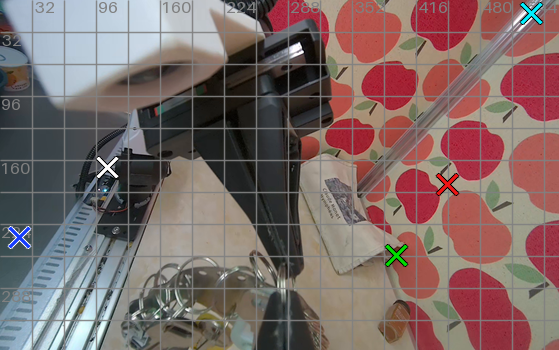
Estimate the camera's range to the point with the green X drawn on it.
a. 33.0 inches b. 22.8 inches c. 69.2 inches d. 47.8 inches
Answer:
a
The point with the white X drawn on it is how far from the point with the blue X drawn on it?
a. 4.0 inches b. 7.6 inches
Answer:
b
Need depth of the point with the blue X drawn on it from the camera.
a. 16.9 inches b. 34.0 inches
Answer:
a
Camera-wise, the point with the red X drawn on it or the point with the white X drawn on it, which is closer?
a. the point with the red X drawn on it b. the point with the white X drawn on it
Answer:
b
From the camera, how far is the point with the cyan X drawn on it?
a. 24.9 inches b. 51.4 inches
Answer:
a
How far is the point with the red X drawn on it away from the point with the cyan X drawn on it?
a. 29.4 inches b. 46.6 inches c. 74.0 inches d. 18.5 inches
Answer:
d
